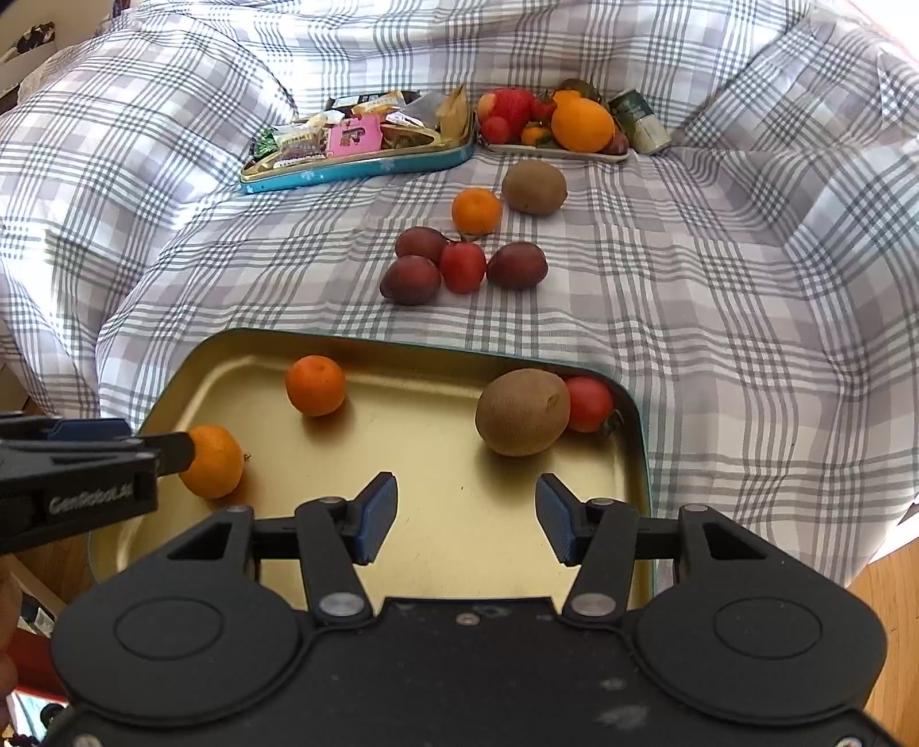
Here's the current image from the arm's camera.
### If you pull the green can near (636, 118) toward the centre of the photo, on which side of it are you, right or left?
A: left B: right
A

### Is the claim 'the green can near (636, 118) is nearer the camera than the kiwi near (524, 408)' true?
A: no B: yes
A

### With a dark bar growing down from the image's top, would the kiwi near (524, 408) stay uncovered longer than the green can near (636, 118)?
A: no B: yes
B

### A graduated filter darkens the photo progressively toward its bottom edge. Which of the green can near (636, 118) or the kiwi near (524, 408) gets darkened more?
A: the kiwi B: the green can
A

